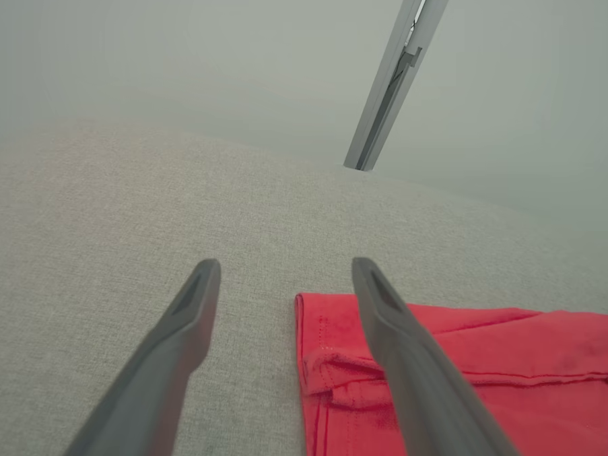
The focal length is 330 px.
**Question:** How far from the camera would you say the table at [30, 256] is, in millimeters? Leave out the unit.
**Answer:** 225

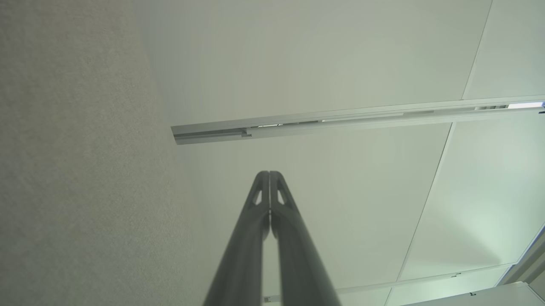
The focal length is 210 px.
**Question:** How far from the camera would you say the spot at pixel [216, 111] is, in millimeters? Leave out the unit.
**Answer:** 690

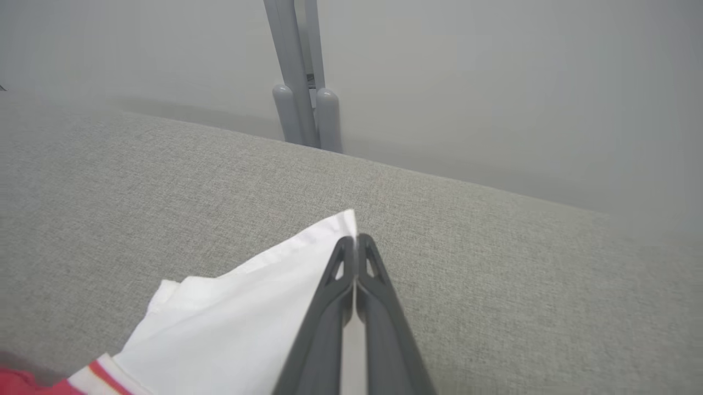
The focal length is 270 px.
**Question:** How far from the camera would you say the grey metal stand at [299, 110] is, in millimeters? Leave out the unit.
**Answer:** 469

